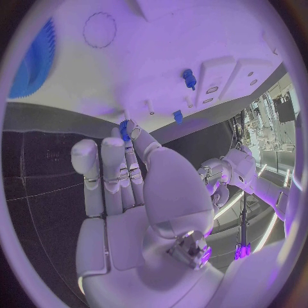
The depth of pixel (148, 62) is seven centimetres.
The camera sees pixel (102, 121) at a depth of fourteen centimetres.
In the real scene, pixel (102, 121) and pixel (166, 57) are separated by fourteen centimetres, point to point.
